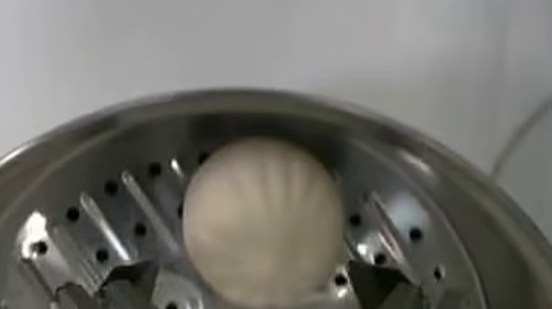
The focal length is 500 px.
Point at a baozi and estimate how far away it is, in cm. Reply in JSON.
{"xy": [264, 219], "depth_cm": 20.5}
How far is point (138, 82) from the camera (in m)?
0.386
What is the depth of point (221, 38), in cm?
39.0
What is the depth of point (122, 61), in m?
0.385
